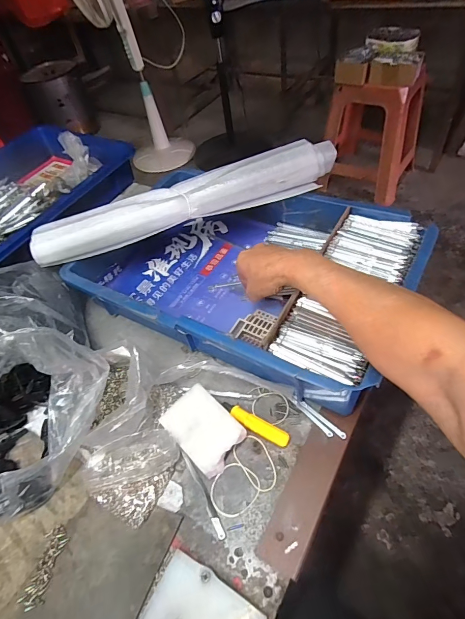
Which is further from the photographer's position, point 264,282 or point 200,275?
point 200,275

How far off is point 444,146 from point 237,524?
1894mm

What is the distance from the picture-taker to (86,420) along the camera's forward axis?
1.240ft

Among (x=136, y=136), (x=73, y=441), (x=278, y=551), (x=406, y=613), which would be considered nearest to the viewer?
(x=278, y=551)

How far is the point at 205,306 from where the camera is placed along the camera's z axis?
0.516m

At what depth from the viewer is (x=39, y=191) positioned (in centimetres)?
62.4

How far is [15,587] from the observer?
1.102 ft

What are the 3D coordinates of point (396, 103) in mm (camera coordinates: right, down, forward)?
(579, -728, 1284)

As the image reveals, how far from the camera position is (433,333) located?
0.254 m

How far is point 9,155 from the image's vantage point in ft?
2.714

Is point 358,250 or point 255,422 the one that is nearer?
point 255,422

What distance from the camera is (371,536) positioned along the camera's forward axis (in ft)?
2.757

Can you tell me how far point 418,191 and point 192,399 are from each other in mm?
1552

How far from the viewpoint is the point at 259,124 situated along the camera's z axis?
1786mm

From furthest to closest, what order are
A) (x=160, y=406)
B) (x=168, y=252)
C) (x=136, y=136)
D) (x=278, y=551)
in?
(x=136, y=136)
(x=168, y=252)
(x=160, y=406)
(x=278, y=551)

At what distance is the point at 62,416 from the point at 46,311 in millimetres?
120

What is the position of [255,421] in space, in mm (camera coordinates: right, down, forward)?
(25, 122, 395)

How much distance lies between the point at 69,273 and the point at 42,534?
30.7cm

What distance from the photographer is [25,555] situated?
0.351 m

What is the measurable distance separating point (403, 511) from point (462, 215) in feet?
3.767

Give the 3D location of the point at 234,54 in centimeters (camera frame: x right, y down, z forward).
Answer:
(1.1, -152.2, 215.8)

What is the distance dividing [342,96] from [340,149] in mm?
441

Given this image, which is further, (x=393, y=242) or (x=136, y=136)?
(x=136, y=136)
